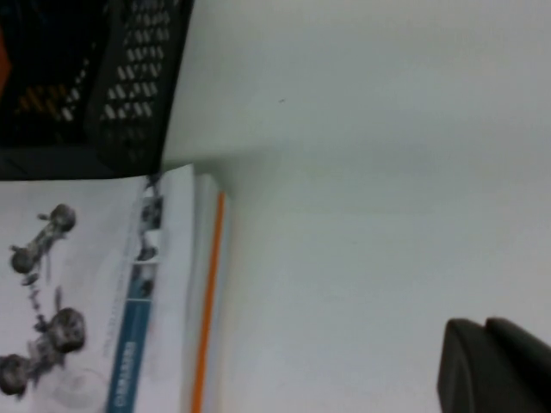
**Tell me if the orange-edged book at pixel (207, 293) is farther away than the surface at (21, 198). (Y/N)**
N

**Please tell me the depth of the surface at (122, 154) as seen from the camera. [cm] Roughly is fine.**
about 41 cm

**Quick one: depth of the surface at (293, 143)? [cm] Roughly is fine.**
about 43 cm

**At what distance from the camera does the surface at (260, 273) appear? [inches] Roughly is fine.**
about 15 in

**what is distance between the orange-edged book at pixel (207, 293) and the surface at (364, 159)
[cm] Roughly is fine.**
about 16 cm

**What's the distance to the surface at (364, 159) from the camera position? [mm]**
about 405 mm

